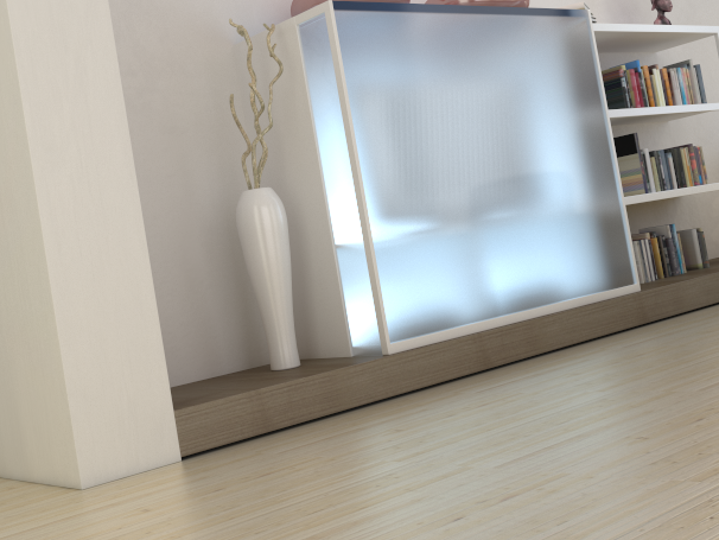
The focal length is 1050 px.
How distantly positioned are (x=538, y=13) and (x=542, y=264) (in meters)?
1.18

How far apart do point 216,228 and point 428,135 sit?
0.97m

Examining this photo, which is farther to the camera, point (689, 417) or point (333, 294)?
point (333, 294)

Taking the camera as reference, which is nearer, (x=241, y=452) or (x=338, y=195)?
(x=241, y=452)

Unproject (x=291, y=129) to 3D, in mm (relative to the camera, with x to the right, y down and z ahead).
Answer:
(-283, -581, 4331)

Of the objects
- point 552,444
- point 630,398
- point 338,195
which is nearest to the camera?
point 552,444

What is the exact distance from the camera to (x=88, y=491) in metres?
3.14

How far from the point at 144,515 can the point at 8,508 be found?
623 mm

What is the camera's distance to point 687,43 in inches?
273

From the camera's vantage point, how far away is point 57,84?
3.25m

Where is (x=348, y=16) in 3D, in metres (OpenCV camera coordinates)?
(-0.04, -1.00, 4.11)

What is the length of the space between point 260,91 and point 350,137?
0.61m

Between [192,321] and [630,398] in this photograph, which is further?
[192,321]

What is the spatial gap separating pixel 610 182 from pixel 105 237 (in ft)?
8.88

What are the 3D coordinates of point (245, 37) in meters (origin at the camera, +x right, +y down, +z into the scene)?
(-0.46, -0.94, 4.21)

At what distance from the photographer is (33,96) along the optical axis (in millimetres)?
3194

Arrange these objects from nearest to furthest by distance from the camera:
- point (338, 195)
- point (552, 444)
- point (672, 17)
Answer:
point (552, 444) → point (338, 195) → point (672, 17)

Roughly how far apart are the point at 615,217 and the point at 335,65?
1750 mm

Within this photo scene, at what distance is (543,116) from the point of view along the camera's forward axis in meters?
4.82

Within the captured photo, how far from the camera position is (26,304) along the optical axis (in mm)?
3326

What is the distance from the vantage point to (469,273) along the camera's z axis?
14.4 feet

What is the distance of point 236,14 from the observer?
4594 mm

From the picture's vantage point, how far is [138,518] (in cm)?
267
